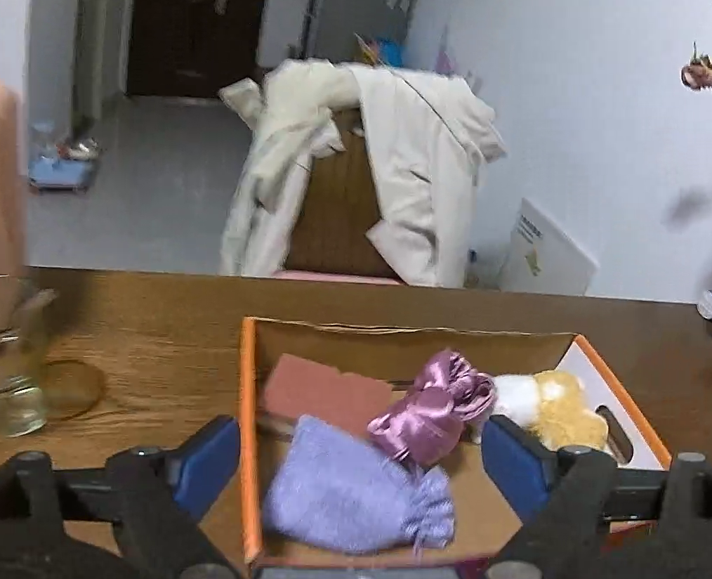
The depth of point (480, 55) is 191 cm.
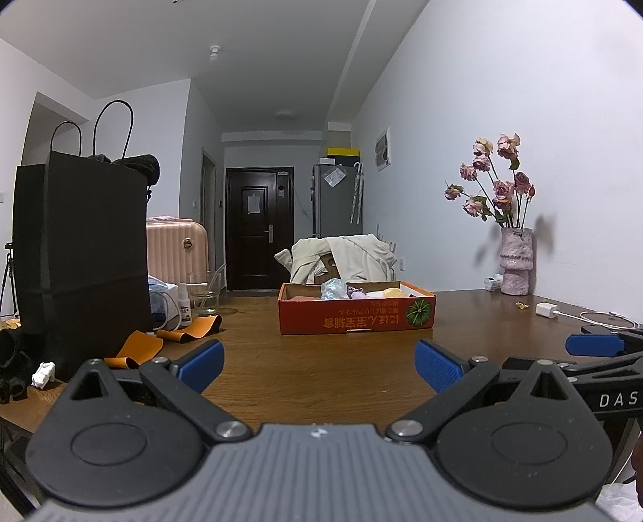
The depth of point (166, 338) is 51 cm.
